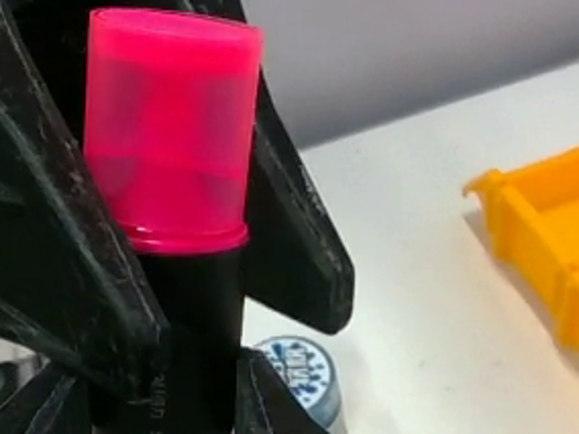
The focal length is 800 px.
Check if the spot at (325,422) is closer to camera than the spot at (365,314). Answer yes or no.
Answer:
Yes.
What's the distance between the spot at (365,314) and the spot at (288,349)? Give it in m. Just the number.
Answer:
0.117
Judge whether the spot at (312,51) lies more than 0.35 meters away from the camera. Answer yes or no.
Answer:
Yes.
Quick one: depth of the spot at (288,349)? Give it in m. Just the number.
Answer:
0.512
